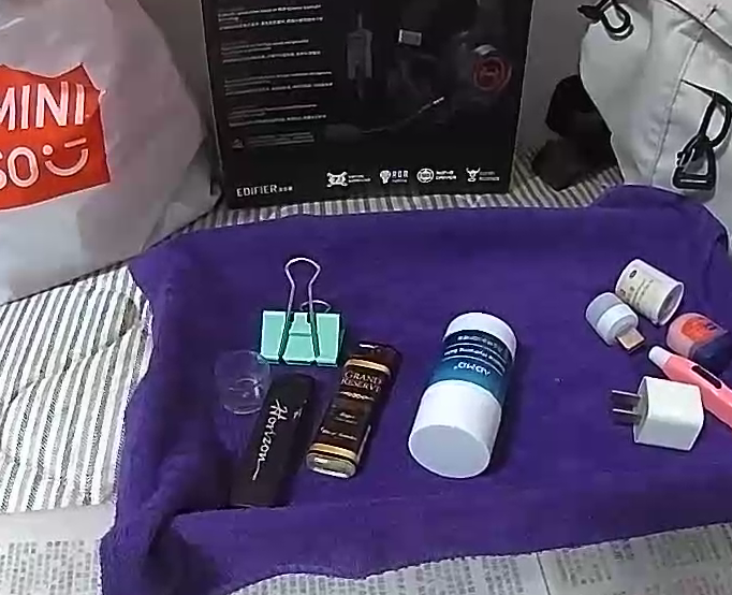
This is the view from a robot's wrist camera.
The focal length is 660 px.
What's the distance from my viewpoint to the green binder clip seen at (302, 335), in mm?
Its depth is about 344mm.

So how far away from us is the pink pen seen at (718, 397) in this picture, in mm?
Looks like 301mm.

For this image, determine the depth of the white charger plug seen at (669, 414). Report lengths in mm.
Depth: 280mm.

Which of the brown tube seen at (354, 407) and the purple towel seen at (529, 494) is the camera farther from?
That's the brown tube.

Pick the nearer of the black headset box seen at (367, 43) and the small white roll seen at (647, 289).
The closer one is the small white roll.

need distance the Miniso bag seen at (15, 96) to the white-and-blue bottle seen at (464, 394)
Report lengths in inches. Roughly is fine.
approx 12in

